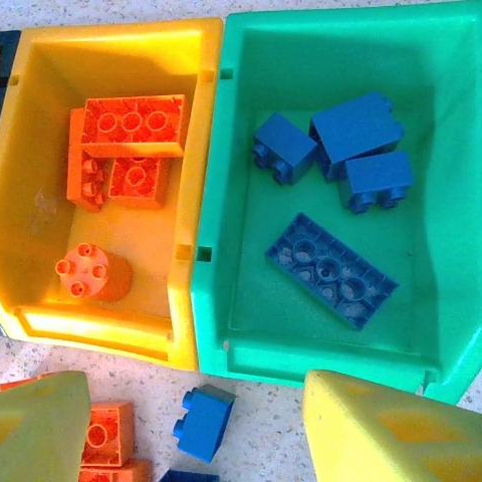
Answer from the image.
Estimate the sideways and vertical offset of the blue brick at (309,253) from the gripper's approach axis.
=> Aligning the claw with the blue brick at (309,253) in the end effector's frame takes 6.6 centimeters right and 3.0 centimeters down.
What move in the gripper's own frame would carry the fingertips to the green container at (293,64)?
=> Using the gripper's own axes, the move from the fingertips to the green container at (293,64) is 5.4 centimeters right, 6.6 centimeters up and 16.4 centimeters forward.
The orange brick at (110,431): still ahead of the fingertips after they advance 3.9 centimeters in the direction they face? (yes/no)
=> Yes
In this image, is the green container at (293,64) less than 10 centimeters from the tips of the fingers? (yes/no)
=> No
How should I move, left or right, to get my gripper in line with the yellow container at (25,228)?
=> Easy: left.
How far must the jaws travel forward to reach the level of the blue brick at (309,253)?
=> Around 12.9 centimeters to go.
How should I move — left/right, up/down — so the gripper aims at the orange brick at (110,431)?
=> 4.7 centimeters left and 12.5 centimeters down, then it's aligned.
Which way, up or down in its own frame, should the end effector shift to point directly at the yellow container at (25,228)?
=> To aim directly at the yellow container at (25,228), the end effector must shift, in its own frame, down.
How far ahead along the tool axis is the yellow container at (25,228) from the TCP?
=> Roughly 14.3 centimeters.
